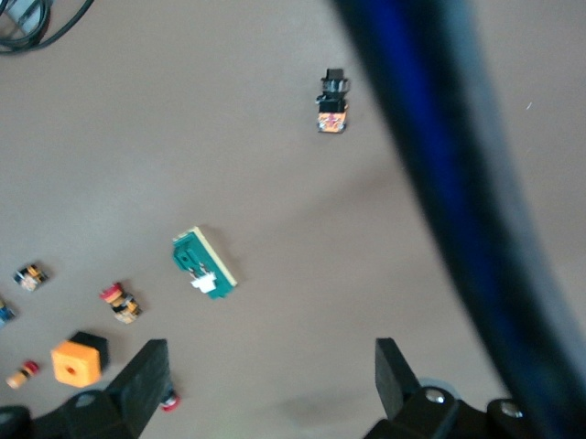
<question>The surface at x=318, y=106 vs the load switch at x=204, y=262: is the first one nearer the camera?</question>
<answer>Yes</answer>
<question>How far away from the viewer does the surface at x=442, y=376 sit? Answer in a sentence.</question>
<answer>The depth of the surface at x=442, y=376 is 605 millimeters.</answer>
<question>Work out how far the surface at x=113, y=266 is from the camera's viewpoint. Answer in a sentence.</question>
<answer>Relative to the camera, the surface at x=113, y=266 sits at a depth of 646 millimeters.</answer>
<question>How far from the camera would you say the surface at x=479, y=167 is? Answer in a sentence.</question>
<answer>From the lens, the surface at x=479, y=167 is about 454 millimeters away.</answer>
<question>Next: the surface at x=222, y=349 or the surface at x=436, y=337, which is closer to the camera? Answer in a sentence.</question>
<answer>Out of the surface at x=222, y=349 and the surface at x=436, y=337, closest to the camera is the surface at x=436, y=337.</answer>
<question>Determine whether the surface at x=192, y=388 is positioned at a distance of less than 470 millimeters from the camera.</question>
<answer>No</answer>
